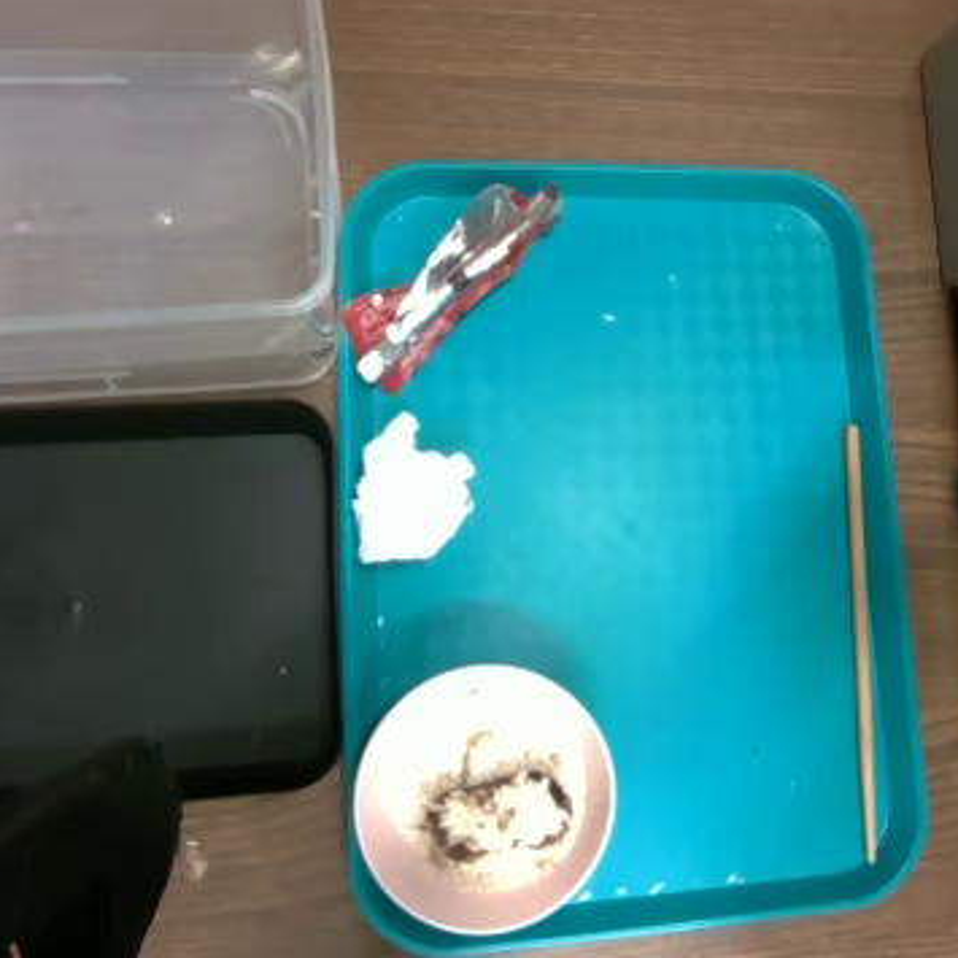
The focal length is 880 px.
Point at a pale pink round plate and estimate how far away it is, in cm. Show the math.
Location: (497, 700)
Endpoints: (354, 798), (613, 798)
Size in pixels = 613 - 354 = 259 px
Real size ≈ 12.2 cm
Depth = focal length × real size / size in pixels = 880 × 12.2 / 259 = 41.5 cm
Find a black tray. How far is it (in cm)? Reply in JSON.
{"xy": [36, 578], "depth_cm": 43.1}
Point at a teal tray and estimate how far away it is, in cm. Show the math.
Location: (646, 389)
Endpoints: (342, 564), (896, 532)
Size in pixels = √((896 - 342)² + (564 - 532)²) = 555 px
Real size ≈ 30.5 cm
Depth = focal length × real size / size in pixels = 880 × 30.5 / 555 = 48.4 cm
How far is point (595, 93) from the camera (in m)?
0.524
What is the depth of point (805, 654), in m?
0.489
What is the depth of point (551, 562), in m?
0.474
